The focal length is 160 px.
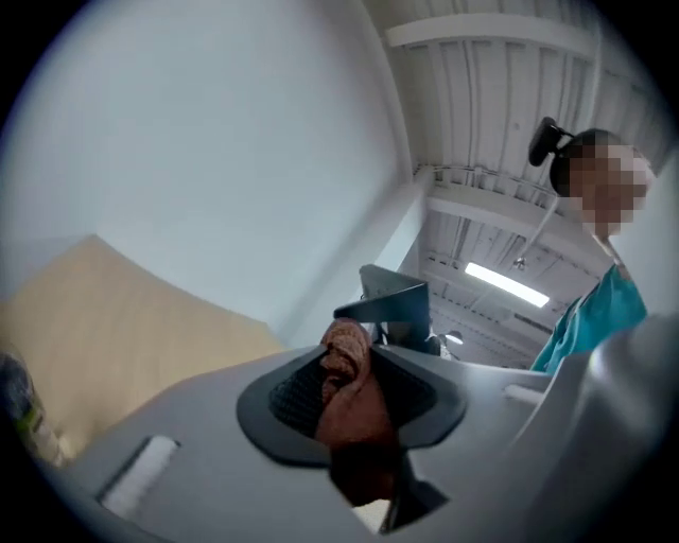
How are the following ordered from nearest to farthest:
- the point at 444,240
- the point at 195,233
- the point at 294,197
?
the point at 195,233 < the point at 294,197 < the point at 444,240

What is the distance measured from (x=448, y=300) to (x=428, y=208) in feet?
11.548

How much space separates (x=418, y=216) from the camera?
4.935 ft

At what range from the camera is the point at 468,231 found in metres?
1.860

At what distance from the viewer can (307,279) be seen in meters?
1.069

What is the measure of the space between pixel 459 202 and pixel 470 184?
29.7 centimetres

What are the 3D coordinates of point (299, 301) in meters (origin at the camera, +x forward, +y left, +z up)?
(1.093, 0.298, -0.231)

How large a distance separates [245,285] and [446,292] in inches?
174.10

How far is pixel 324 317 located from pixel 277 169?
0.962 meters

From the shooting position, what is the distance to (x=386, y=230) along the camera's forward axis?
127.0 cm

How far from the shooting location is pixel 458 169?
4.121ft

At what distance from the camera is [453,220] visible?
1.876 meters

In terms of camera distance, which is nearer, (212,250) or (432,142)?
(212,250)

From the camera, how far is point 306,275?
1.052m

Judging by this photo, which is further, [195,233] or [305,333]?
[305,333]

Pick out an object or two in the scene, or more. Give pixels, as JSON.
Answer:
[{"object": "bunched cloth", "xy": [345, 371]}]

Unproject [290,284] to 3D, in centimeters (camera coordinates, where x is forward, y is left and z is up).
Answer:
(98.1, 32.8, -10.0)

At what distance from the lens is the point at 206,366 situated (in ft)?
1.068
